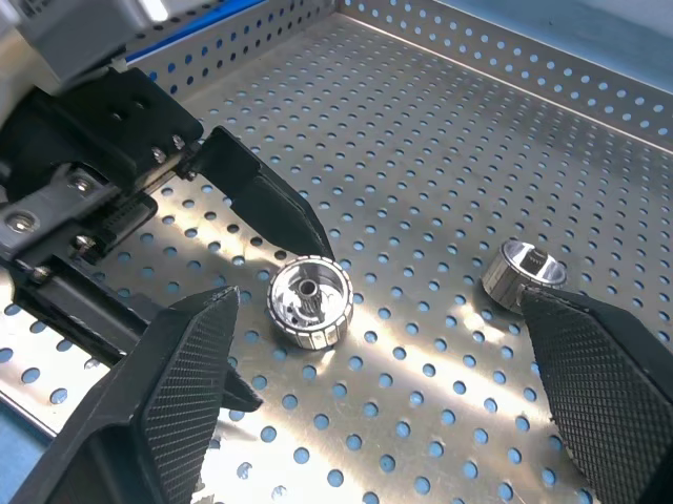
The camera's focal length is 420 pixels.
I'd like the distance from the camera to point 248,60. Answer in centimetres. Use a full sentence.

From the viewpoint of this photo, point 248,60 is 34.7 centimetres away.

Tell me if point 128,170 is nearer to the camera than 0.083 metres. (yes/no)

no

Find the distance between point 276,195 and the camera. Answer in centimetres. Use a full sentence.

In camera coordinates, point 276,195 has a depth of 19.1 centimetres.

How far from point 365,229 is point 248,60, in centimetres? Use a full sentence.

Going straight from point 248,60 to point 365,229 covers 19.5 centimetres.

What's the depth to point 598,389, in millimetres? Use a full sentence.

Seen from the camera, point 598,389 lies at a depth of 72 millimetres.

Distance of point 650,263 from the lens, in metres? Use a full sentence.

Point 650,263 has a depth from the camera of 0.280 metres.

